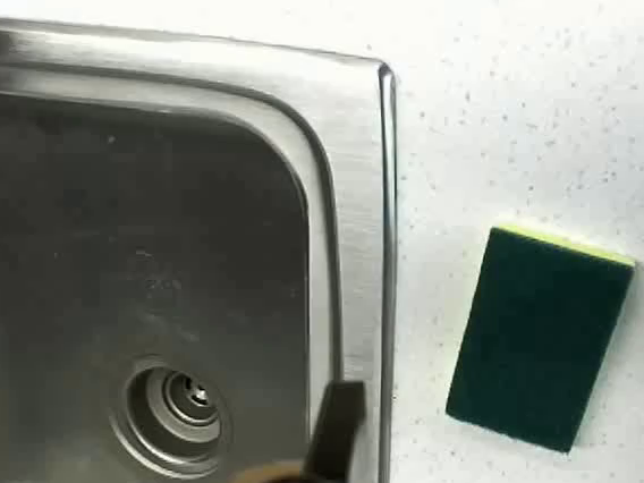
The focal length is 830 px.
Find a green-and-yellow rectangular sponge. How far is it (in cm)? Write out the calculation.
Pixel: (549, 295)
Opposite edges: (469, 316), (603, 357)
Apparent size = sqrt((603 - 469)^2 + (357 - 316)^2) = 140 px
Real size ≈ 6.9 cm
Distance from the camera = focal length * real size / apparent size = 830 * 6.9 / 140 = 40.9 cm
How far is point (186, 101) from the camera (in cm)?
42.5
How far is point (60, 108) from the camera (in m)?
0.578
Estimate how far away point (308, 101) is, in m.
0.404
